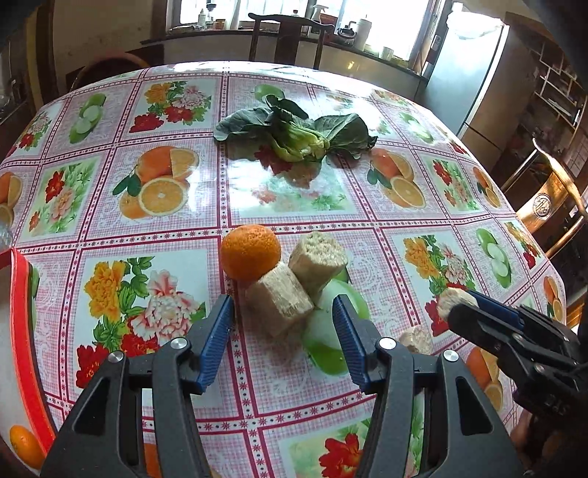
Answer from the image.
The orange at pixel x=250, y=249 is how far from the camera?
118 millimetres
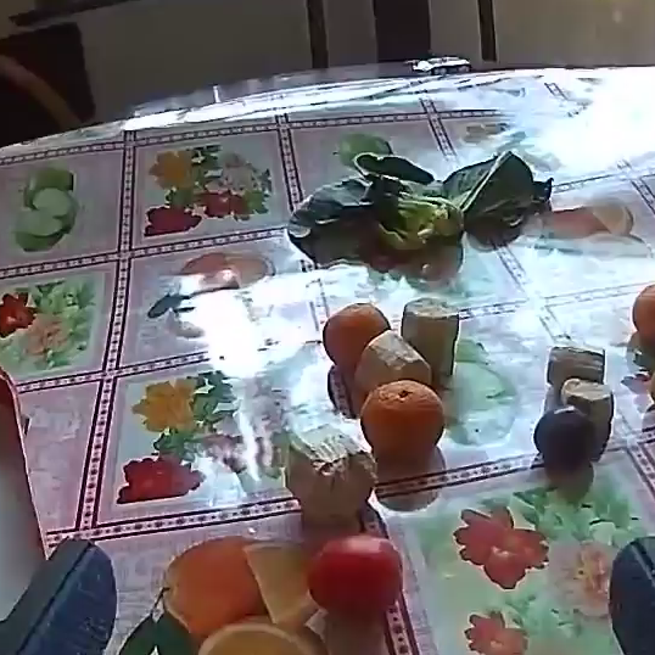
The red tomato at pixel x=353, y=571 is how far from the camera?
256 millimetres
